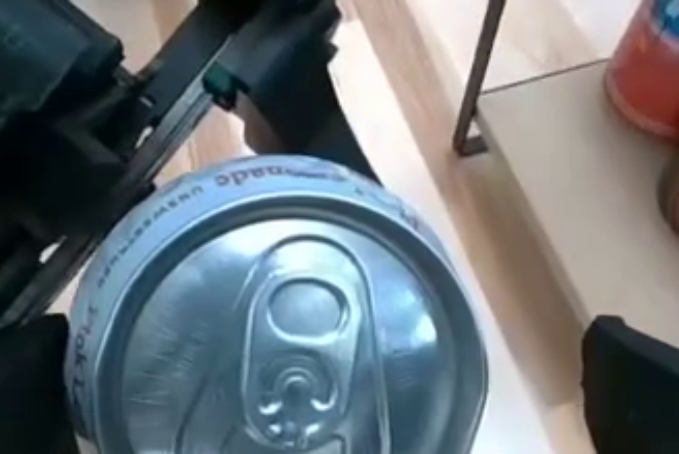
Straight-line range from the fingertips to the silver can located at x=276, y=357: 0.028 m.
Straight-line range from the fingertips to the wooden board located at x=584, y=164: 0.265 m.
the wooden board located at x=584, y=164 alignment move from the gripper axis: Right 0.145 m / down 0.028 m.
